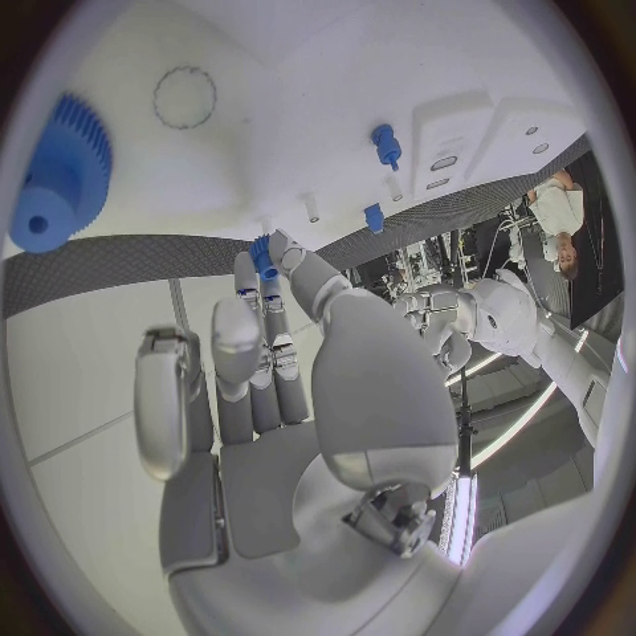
Input: Compare the depth of the spot at (330,227) and the spot at (416,166). Which is farther?
Output: That would be the spot at (330,227).
Input: Is the spot at (257,220) further away from the camera than the spot at (188,224)?
Output: yes
Input: distance from camera to the spot at (204,182) (centimetres)?
Output: I'd estimate 7.9 cm.
Input: What depth does the camera see the spot at (167,233) at (centimetres)?
Output: Somewhere near 10.6 cm.
Input: Please report the distance between the lens and the spot at (358,162). (in centimetres)
Output: The camera is 10.7 cm from the spot at (358,162).
Input: If you stretched a string from the spot at (330,227) straight to the spot at (204,182), how long would it be (centimetres)?
Output: The distance is about 16.7 cm.
